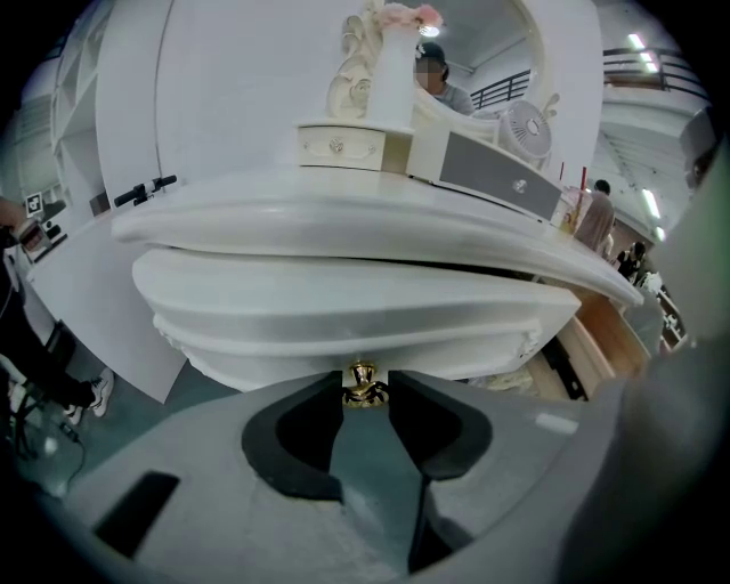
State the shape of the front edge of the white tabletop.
The front edge of the white tabletop looks curved.
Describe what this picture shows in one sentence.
A gripper with dark jaws is at the gold knob of an open drawer on a white dressing table, which holds a vase of pink flowers, a small fan and a mirror, with people in the room around it.
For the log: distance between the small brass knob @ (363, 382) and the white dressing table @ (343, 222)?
8.7 cm
